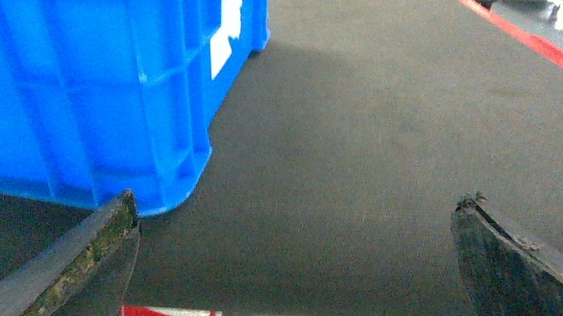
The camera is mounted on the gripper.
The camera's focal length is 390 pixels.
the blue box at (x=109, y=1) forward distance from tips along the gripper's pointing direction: 9.3cm
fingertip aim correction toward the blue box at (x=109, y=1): Left by 7.8cm and up by 3.1cm
